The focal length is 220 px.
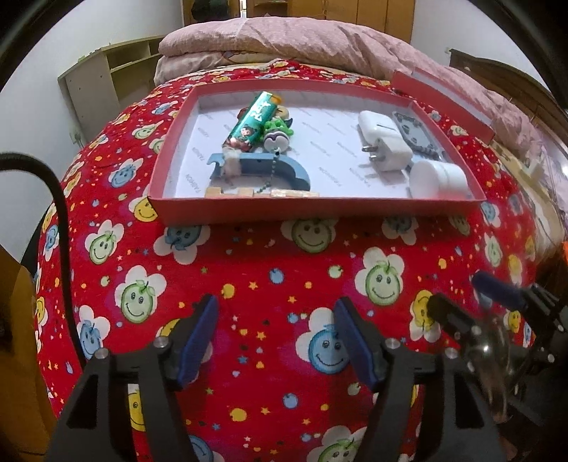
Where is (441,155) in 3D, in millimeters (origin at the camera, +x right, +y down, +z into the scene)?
(180, -94, 169)

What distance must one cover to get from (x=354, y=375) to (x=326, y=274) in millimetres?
64

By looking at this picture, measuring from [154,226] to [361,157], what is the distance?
18.3 cm

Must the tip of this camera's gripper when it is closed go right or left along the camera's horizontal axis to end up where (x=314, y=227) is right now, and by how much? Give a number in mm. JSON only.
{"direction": "right", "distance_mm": 27}

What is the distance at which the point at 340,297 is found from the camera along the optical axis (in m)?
0.112

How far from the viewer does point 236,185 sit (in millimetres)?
155

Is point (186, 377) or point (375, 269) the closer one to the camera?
point (186, 377)

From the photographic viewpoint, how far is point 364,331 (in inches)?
3.29

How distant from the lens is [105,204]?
0.149 m

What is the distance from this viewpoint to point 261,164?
147mm

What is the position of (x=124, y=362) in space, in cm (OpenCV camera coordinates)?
(-6.0, 4.7, 6.1)

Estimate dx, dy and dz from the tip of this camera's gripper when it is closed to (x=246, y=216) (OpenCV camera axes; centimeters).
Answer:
(-1.7, -5.1, 0.3)

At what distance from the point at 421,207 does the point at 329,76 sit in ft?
1.431

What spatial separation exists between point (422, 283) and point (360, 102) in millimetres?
222

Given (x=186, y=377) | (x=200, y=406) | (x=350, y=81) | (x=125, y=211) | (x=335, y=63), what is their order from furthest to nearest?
(x=335, y=63)
(x=350, y=81)
(x=125, y=211)
(x=200, y=406)
(x=186, y=377)

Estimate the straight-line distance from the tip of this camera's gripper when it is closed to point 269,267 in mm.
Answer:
20

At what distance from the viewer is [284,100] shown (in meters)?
0.212

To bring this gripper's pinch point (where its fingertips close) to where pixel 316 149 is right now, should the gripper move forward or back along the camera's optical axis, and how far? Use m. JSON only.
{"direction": "forward", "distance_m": 0.047}

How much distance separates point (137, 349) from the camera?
0.339 ft

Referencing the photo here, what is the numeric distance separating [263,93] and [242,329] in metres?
0.201

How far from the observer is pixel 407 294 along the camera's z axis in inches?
4.85

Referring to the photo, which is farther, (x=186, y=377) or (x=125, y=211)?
(x=125, y=211)

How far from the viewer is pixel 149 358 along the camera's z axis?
0.063 m

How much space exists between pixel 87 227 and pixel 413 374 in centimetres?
23.2

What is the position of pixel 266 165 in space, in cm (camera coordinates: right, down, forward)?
(-0.6, -5.5, 14.8)

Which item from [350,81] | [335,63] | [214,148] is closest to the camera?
[214,148]

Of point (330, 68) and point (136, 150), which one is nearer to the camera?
point (136, 150)
